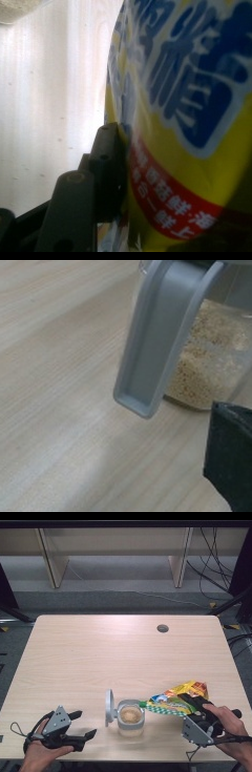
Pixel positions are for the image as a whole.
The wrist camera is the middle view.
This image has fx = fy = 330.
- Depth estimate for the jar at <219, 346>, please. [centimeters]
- 16.5 cm
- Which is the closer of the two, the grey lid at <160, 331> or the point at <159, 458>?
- The grey lid at <160, 331>
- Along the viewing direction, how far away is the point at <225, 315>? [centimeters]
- 15.2 cm
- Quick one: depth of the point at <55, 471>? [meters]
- 0.154 m
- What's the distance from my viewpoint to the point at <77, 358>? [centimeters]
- 21.1 cm
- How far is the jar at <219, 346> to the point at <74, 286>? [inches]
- 5.9 in
